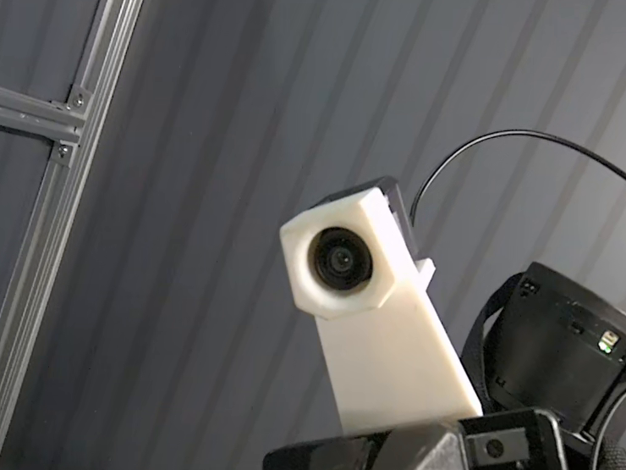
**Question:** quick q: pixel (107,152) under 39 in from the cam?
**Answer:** yes

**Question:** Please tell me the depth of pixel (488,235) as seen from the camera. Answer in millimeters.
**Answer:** About 655 mm from the camera.

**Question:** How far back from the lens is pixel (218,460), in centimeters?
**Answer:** I'd say 74 cm.

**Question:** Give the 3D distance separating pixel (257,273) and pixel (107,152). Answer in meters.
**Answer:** Roughly 0.24 m in a straight line.

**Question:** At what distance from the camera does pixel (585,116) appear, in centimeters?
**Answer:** I'd say 63 cm.

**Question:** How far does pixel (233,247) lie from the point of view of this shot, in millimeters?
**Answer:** Looks like 725 mm.

